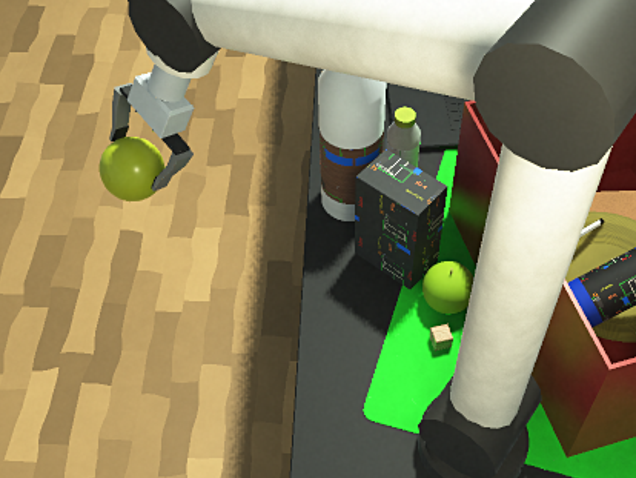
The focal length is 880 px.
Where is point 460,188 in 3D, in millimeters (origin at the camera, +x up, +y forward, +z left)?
(71, 1214, -198)

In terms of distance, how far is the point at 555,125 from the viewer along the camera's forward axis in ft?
1.809

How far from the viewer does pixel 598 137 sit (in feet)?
1.758

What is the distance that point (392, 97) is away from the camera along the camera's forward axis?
1417mm

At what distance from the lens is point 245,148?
2219 millimetres

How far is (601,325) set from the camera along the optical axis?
42.30 inches

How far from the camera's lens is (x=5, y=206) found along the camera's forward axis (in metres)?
2.124

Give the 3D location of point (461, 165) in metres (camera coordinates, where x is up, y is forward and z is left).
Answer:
(0.100, 1.185, -0.195)

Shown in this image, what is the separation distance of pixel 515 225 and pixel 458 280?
1.560 feet

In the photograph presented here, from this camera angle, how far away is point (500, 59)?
1.780 ft

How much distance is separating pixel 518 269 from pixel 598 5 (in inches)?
9.53

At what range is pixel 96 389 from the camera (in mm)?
1827

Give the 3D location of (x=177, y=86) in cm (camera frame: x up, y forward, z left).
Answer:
(17.0, 98.9, 15.7)

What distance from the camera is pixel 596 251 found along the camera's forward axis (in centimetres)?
115.1
